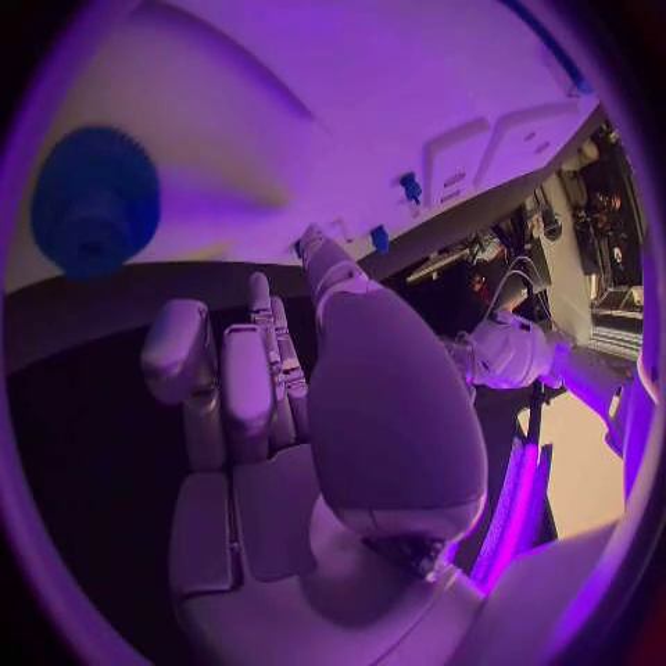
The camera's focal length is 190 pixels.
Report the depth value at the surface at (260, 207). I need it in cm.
10.3

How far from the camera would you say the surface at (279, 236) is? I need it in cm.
14.6

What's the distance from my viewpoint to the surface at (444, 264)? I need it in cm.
132.5

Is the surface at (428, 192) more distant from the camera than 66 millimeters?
Yes

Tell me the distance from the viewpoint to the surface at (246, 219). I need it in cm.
10.7

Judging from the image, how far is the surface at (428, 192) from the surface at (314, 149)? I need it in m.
0.133

